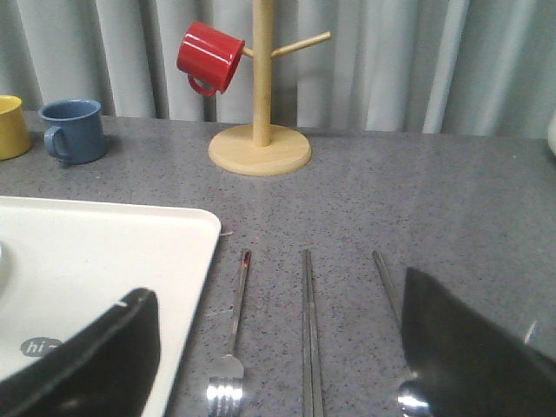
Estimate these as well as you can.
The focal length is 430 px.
### How do I reposition the tool tip sideways and up or down so it's aimed at the fork at (224, 391)? In m, please.
The offset is 0.040 meters left and 0.165 meters down.

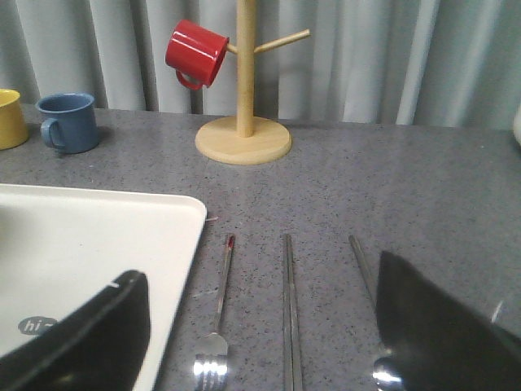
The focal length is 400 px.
### How do I reposition the tool tip sideways and up or down so it's aimed at the fork at (210, 364)? In m, please.
The offset is 0.040 meters left and 0.164 meters down.

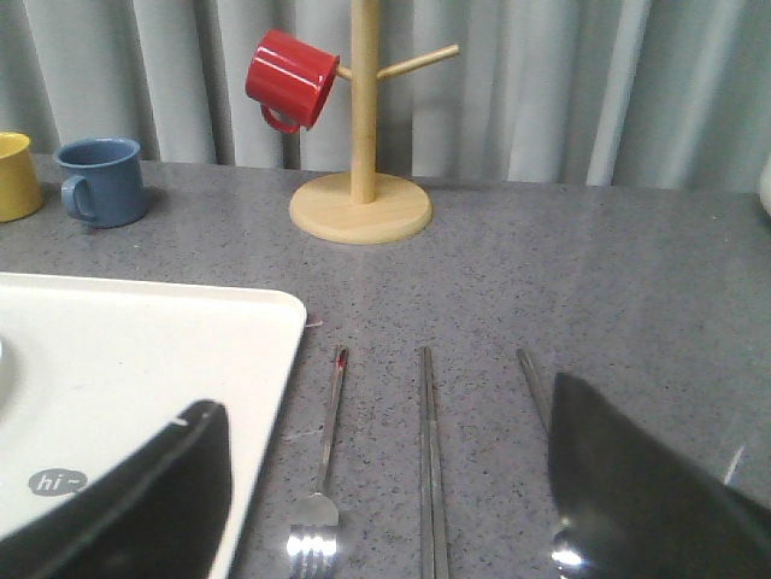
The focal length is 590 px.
### How do I reposition the tool tip sideways and up or down so it's aimed at the fork at (311, 543)? In m, please.
The offset is 0.040 meters left and 0.165 meters down.

